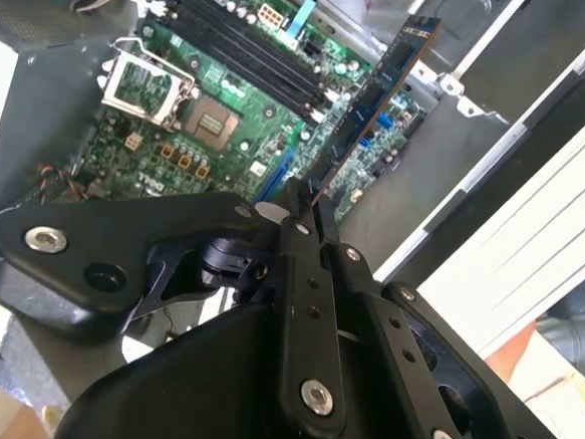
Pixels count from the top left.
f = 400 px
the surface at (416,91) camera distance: 13.9 inches
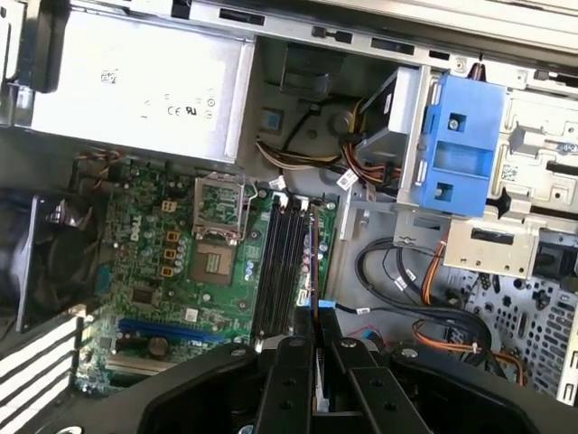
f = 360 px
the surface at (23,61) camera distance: 8.1 inches
